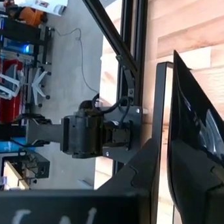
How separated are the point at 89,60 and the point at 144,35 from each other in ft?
6.94

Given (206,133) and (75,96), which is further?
(75,96)

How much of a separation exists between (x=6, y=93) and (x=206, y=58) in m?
3.49

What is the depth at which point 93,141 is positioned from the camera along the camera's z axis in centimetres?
39.1

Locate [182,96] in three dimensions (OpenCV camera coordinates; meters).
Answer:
(0.039, -0.009, 0.112)

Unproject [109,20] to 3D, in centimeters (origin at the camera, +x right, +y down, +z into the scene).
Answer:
(-0.4, -17.7, 41.5)

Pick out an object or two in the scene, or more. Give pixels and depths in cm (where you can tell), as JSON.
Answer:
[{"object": "glossy black pointed plate", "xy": [200, 134]}, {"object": "black frame rail", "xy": [134, 32], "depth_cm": 48.2}]

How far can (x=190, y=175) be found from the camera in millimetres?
69

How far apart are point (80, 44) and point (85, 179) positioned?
1634mm

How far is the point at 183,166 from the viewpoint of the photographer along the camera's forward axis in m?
0.08

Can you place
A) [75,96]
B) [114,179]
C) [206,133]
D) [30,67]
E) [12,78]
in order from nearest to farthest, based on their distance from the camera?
[114,179], [206,133], [75,96], [12,78], [30,67]

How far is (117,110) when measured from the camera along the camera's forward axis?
490 mm

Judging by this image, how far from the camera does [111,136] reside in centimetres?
42.6

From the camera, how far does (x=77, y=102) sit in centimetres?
268.0

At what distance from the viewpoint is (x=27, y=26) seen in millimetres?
3541

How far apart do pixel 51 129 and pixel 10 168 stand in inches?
60.22

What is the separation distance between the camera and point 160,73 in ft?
0.59

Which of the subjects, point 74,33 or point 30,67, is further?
point 30,67
